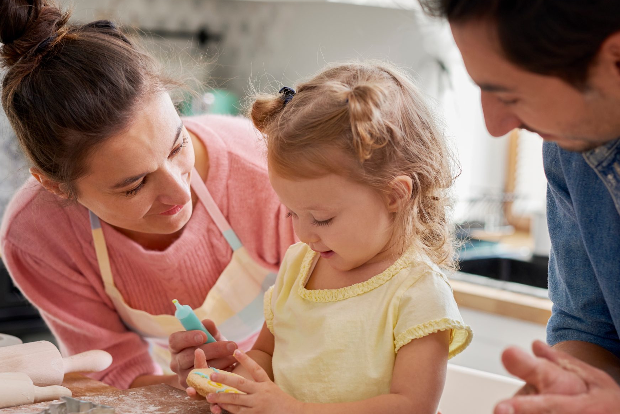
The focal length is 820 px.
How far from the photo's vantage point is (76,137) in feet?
4.35

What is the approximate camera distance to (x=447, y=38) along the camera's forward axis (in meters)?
2.96

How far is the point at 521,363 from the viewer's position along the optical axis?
814 mm

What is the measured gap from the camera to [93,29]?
56.0 inches

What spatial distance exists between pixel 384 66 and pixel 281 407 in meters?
0.52

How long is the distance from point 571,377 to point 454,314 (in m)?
0.26

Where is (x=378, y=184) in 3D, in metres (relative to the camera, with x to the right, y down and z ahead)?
(0.09, -0.03, 1.12)

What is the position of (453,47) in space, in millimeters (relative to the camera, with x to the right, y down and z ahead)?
(525, -581, 2998)

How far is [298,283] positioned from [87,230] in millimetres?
496

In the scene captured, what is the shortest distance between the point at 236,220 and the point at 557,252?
0.62m

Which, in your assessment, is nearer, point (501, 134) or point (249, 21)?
point (501, 134)

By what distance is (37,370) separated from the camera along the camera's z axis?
1.10 metres

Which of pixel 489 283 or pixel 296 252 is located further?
pixel 489 283

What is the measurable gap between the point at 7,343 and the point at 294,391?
46 cm

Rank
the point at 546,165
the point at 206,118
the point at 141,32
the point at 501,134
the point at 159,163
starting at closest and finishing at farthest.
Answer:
1. the point at 501,134
2. the point at 546,165
3. the point at 159,163
4. the point at 206,118
5. the point at 141,32

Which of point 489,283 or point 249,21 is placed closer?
point 489,283

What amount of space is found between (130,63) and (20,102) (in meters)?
0.19

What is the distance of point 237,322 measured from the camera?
156 cm

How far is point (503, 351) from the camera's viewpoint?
0.80 meters

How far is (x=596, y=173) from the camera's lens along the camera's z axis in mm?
1018

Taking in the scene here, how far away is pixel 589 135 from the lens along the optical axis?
2.80 feet

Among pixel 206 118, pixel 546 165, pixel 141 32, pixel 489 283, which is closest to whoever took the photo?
pixel 546 165

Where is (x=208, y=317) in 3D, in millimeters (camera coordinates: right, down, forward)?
(-188, 204, 1528)
